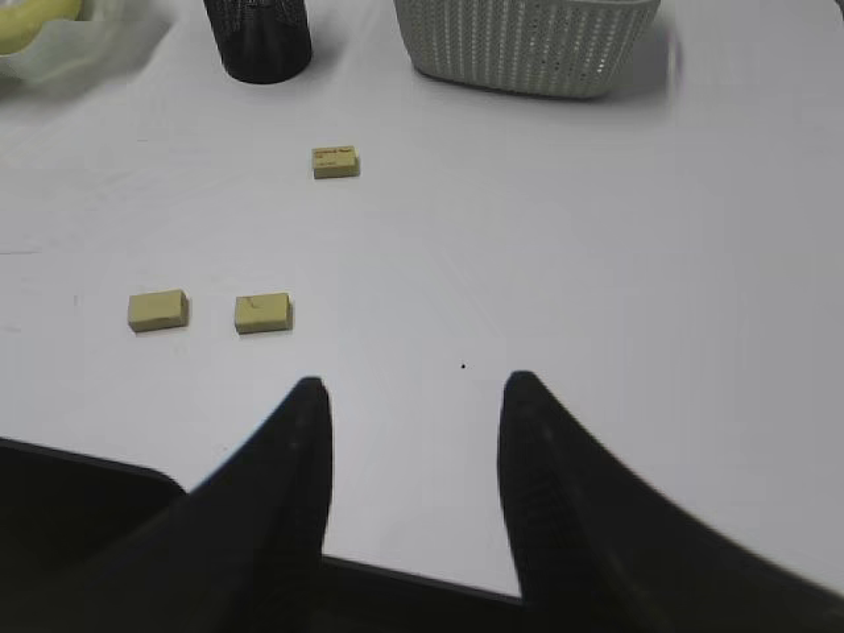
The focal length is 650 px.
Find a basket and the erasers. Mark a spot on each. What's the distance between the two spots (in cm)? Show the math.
Basket: pixel (528, 40), depth ≈ 46.6 cm
Erasers: pixel (160, 310), depth ≈ 38.4 cm
Difference in the image plane ≈ 29.9 cm
Depth difference = 46.6 - 38.4 = 8.2 cm
Total distance = sqrt(difference in the image plane^2 + depth difference^2) = sqrt(29.9^2 + 8.2^2) = 31.0 cm
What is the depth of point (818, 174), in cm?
45.7
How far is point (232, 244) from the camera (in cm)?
42.8
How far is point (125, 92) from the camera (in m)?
0.518
